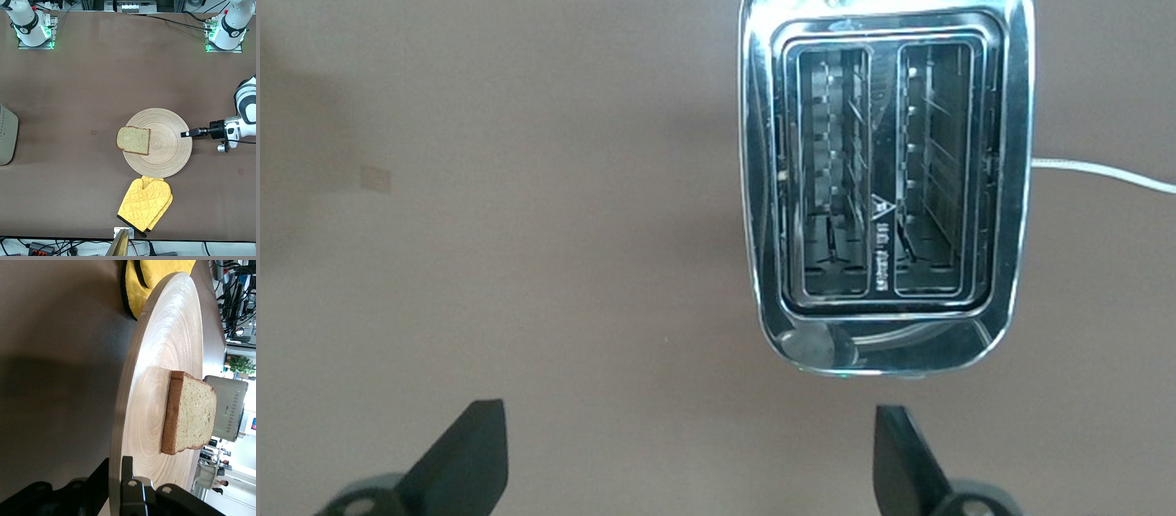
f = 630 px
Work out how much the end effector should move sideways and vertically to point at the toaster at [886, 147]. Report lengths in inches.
right 3.7; up 2.5
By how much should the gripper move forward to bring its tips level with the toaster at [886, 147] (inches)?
7.2
